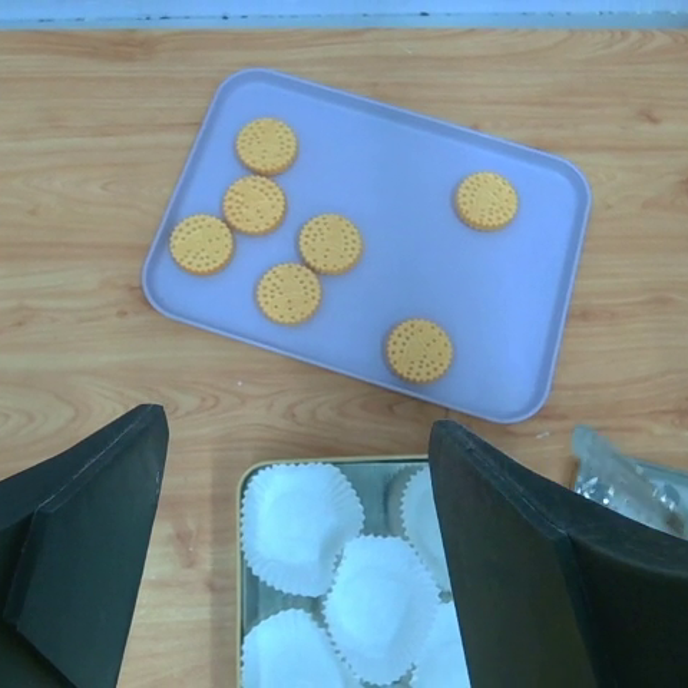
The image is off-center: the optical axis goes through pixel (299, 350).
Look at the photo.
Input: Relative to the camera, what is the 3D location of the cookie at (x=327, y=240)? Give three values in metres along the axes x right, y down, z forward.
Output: [0.021, -0.083, 0.467]
